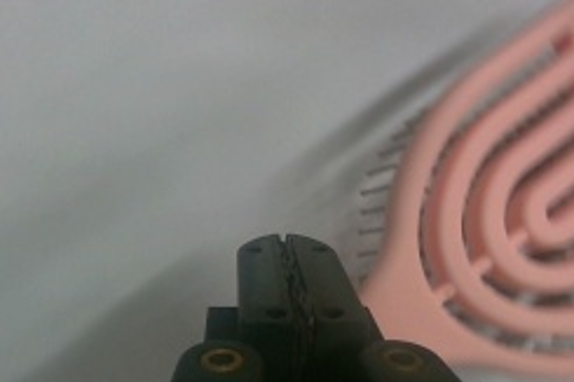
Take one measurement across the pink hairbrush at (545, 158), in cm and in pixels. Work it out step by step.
Actual span ≈ 8.6 cm
Endpoints: (545, 15), (545, 373)
Span in the image = 373 - 15 = 358 px
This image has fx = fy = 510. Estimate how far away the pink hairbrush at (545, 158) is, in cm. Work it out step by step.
Distance from the camera = focal length × actual span / span in the image = 510 × 8.6 / 358 = 12.3 cm
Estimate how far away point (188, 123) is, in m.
0.144
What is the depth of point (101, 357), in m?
0.123
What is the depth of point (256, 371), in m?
0.070
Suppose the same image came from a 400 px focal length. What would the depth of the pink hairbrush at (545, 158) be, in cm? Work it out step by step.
Distance from the camera = focal length × actual span / span in the image = 400 × 8.6 / 358 = 9.6 cm
